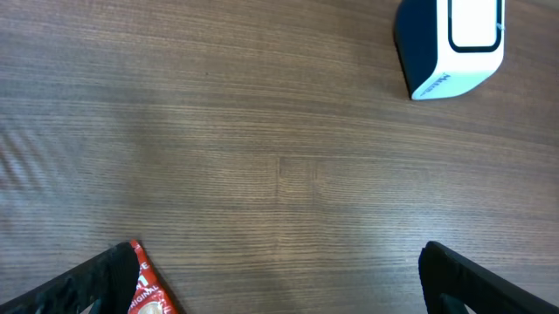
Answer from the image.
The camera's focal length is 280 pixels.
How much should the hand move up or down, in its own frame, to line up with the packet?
Down 113 mm.
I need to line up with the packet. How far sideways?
Left 94 mm.
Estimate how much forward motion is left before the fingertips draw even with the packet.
67 mm.
